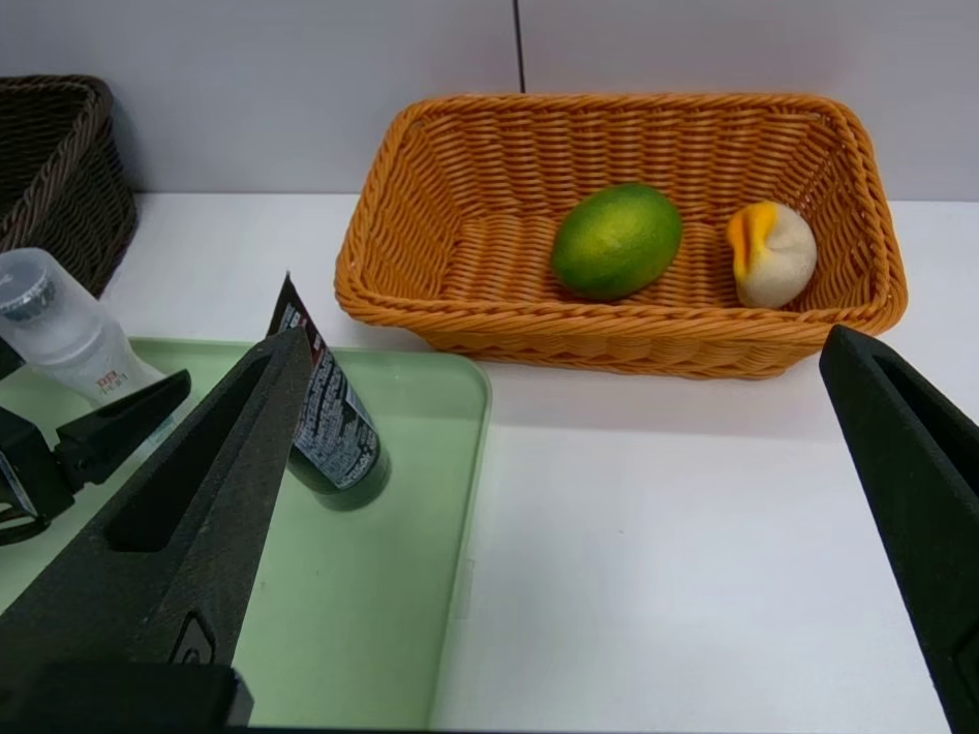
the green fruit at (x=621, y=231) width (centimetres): 8.2
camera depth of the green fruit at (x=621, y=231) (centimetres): 39.1
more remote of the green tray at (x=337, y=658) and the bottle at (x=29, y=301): green tray
